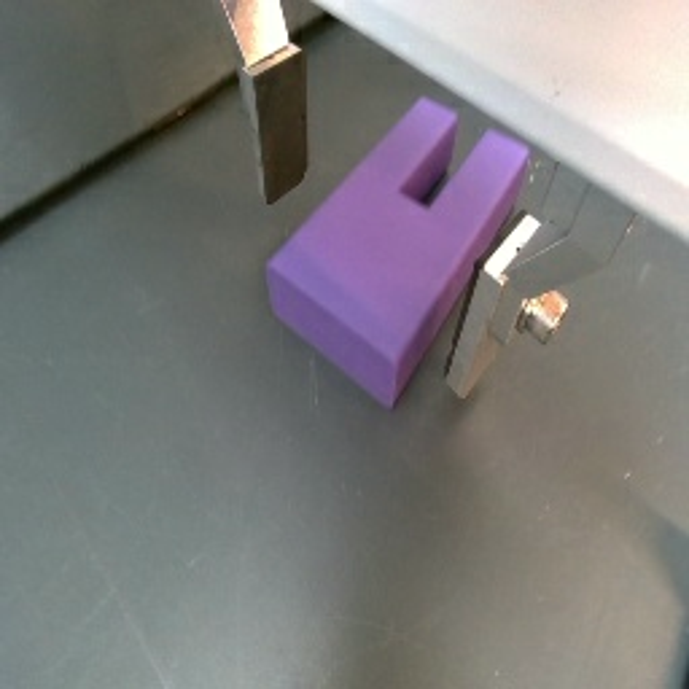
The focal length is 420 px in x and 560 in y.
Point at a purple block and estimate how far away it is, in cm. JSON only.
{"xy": [375, 273], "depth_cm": 13.8}
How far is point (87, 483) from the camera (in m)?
0.127
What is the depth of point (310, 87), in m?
0.234
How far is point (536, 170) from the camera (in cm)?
19.7
